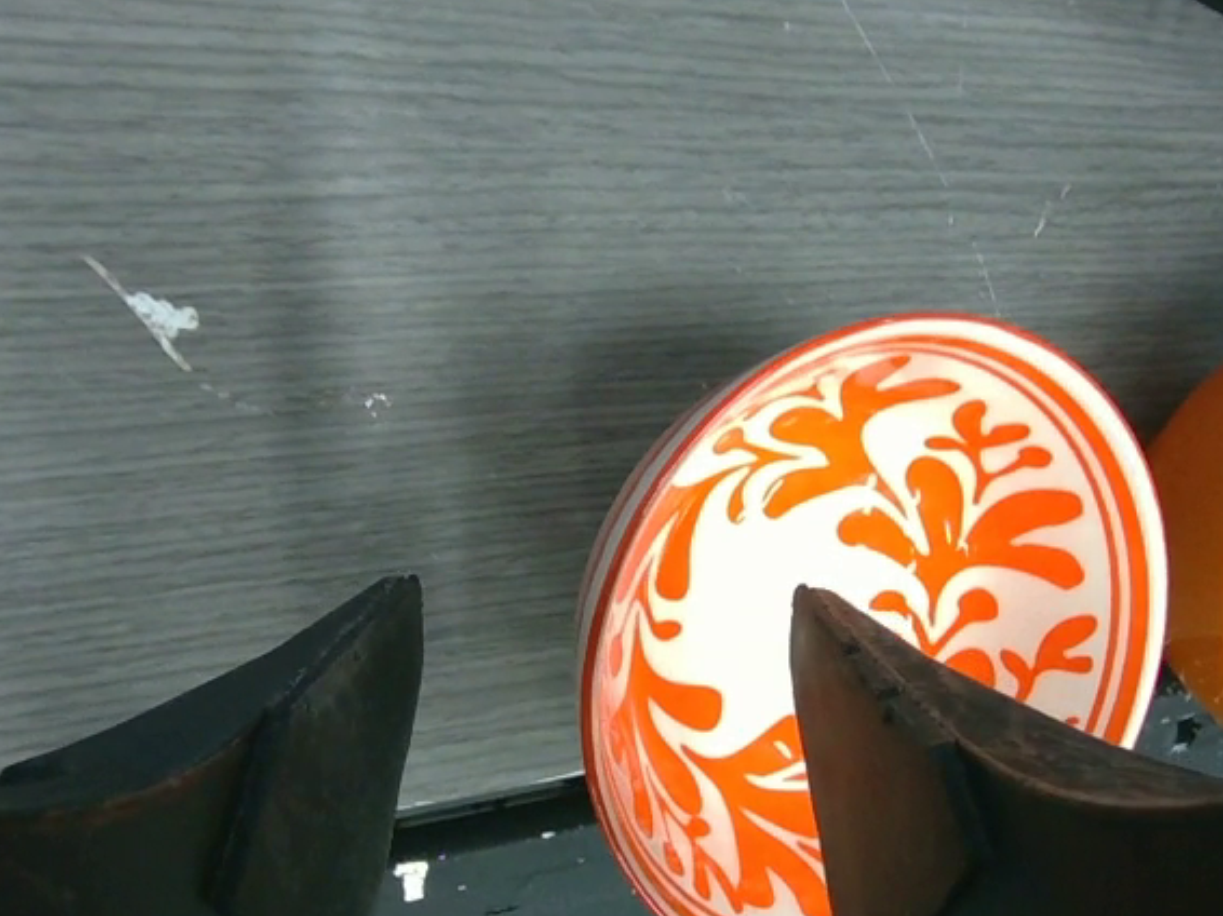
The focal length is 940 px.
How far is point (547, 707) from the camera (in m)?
0.197
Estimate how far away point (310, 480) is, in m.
0.173
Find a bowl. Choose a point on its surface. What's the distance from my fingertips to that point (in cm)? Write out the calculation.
Where the fingertips would meet: at (602, 604), depth ≈ 14.9 cm
Bowl: at (906, 474), depth ≈ 19.0 cm
Ahead = object depth − fingertip depth = 19.0 − 14.9 = 4.1 cm
Right of the fingertips ≈ 6.1 cm
Down from the fingertips ≈ -2.2 cm
Total distance = √(ahead² + right² + down²) = √(4.1² + 6.1² + (-2.2)²) = 7.7 cm
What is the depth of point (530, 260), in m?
0.180
